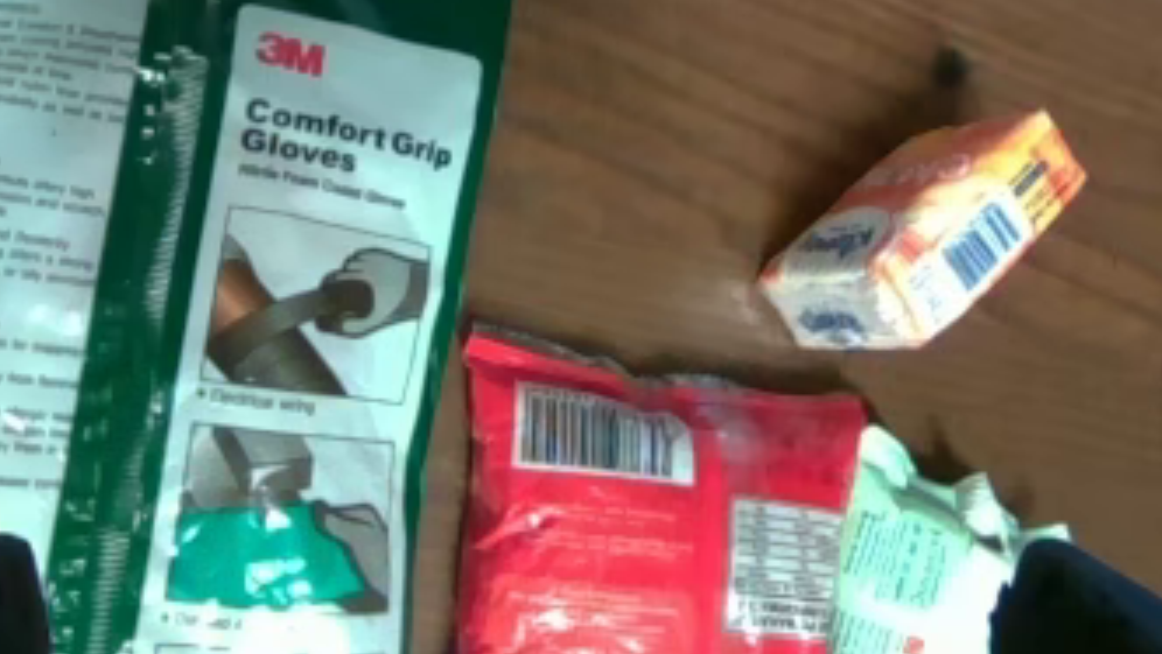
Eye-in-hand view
Please, the length of the small orange box in centimetres? Number only.
8.7

Checking: how far is the small orange box from my camera right now in centimetres? Number only.
28.0

